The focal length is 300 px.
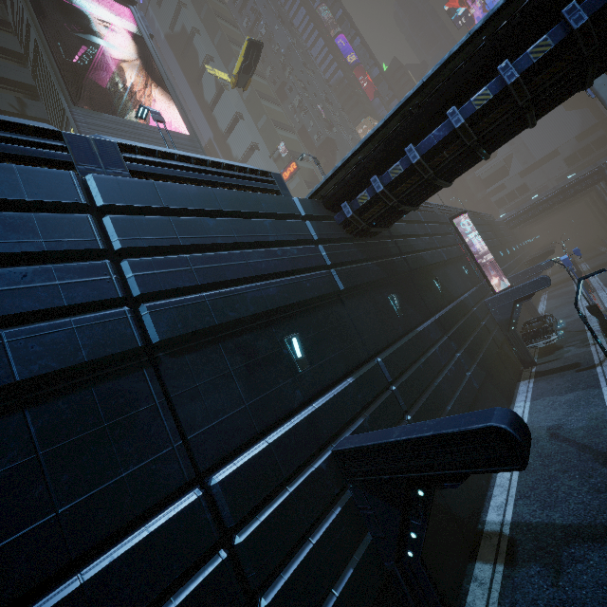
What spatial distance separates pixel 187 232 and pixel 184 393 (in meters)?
3.40

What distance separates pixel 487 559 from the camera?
26.8 ft

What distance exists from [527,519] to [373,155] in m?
11.8

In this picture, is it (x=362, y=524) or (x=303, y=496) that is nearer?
(x=303, y=496)

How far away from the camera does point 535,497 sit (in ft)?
30.7

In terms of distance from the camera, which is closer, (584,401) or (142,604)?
(142,604)

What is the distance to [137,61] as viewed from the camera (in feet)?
95.2

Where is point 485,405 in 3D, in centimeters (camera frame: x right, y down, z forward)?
(808, 454, 1351)

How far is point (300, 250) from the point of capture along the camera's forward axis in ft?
29.8

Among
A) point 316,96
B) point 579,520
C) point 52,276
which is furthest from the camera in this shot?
point 316,96

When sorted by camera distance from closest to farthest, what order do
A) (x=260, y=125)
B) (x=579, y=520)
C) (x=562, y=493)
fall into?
(x=579, y=520)
(x=562, y=493)
(x=260, y=125)

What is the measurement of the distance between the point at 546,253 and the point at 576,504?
4282 centimetres

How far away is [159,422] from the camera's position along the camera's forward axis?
16.0 feet

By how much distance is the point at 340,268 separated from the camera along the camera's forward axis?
10.1 meters

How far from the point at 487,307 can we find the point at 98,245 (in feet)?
70.7

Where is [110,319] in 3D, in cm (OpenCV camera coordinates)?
(-310, 25, 488)

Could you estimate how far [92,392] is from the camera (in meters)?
4.49

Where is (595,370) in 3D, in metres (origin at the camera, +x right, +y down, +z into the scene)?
(14.44, 3.31, 15.03)

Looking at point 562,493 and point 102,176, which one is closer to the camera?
point 102,176

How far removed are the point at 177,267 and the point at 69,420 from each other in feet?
10.1

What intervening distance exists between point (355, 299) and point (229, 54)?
59.9 m

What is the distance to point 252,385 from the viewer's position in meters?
6.29

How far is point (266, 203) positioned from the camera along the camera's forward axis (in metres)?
9.01
